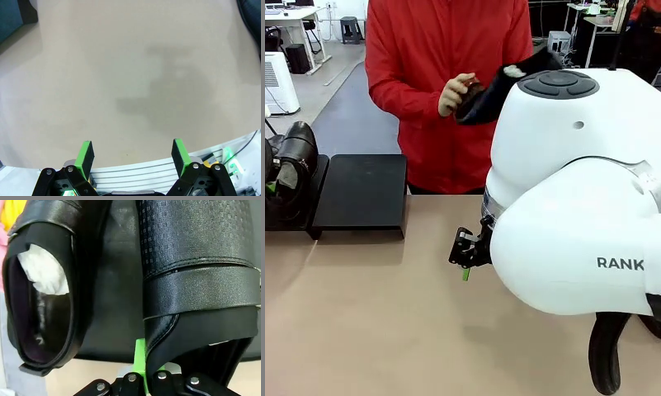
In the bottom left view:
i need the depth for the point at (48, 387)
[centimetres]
32.0
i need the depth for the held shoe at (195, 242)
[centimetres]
10.3
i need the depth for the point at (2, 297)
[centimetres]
129.4
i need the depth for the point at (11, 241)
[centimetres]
13.4
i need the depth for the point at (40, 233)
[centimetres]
11.9
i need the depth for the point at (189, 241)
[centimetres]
10.5
